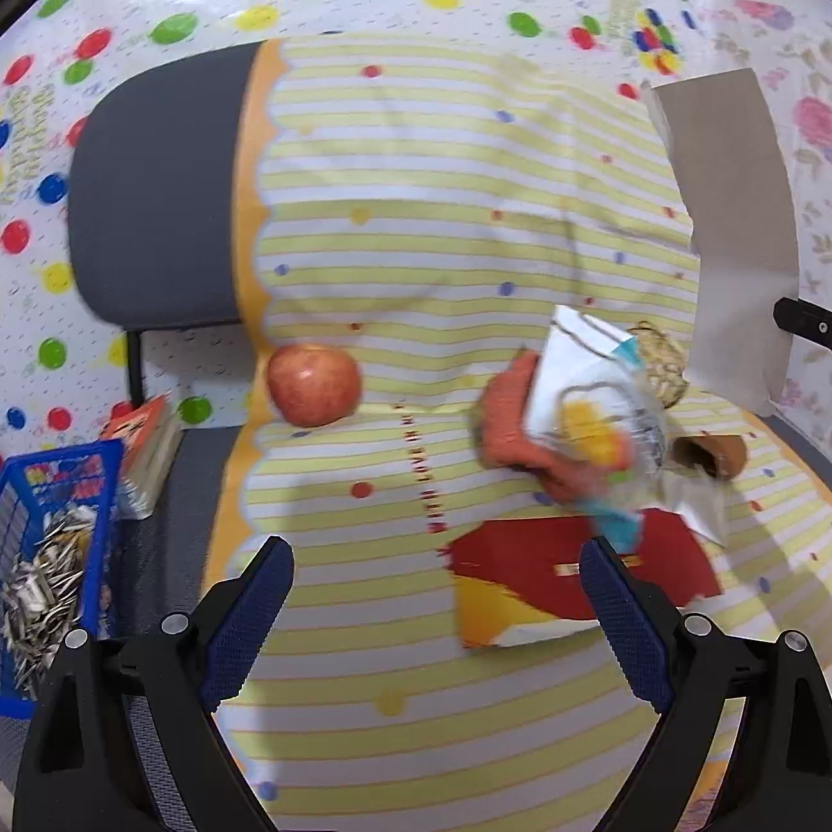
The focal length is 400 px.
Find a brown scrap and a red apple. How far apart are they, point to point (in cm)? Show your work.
Brown scrap: pixel (713, 448), depth ≈ 29.3 cm
Red apple: pixel (313, 394), depth ≈ 29.0 cm
Gap in the image plane ≈ 34.7 cm
Depth gap = 29.3 - 29.0 = 0.3 cm
Total distance = sqrt(gap in the image plane^2 + depth gap^2) = sqrt(34.7^2 + 0.3^2) = 34.7 cm
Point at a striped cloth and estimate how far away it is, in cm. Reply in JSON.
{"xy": [367, 640], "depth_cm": 16.9}
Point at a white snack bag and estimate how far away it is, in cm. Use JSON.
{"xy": [591, 397], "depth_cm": 24.2}
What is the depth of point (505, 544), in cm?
20.0
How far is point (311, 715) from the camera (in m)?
0.14
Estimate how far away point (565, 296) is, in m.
0.35
